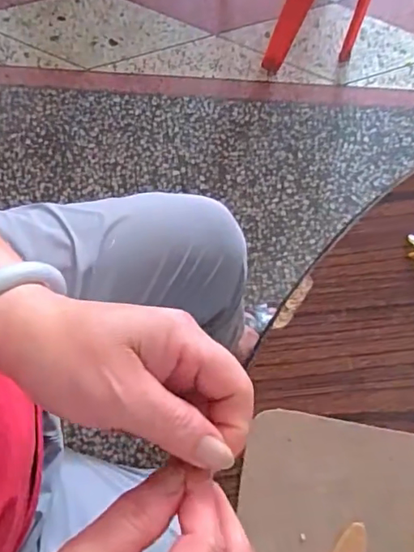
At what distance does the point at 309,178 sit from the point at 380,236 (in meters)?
0.831

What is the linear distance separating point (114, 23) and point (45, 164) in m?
0.403

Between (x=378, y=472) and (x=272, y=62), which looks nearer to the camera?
(x=378, y=472)

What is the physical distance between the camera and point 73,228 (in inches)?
20.51

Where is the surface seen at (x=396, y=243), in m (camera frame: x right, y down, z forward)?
(0.128, -0.025, 0.368)

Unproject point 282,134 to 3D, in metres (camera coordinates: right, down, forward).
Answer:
(0.169, -0.333, 1.182)

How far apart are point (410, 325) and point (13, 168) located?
966 millimetres

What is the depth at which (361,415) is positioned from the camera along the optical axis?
13.37 inches

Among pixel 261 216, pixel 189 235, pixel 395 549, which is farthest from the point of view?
pixel 261 216

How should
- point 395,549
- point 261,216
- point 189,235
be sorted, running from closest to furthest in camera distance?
1. point 395,549
2. point 189,235
3. point 261,216

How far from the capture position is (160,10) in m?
1.257

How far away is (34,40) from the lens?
115.2 cm

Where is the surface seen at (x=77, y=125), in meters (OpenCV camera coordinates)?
(-0.302, -0.352, 1.127)

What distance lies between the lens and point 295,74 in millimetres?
1208

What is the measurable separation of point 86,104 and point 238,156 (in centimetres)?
37.5

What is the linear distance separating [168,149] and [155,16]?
0.364 metres

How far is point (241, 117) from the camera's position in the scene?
3.874 feet

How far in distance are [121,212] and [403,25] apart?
110.2cm

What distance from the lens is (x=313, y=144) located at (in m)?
1.188

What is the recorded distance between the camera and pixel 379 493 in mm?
329

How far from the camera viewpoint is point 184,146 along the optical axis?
1150 millimetres

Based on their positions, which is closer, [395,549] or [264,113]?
[395,549]
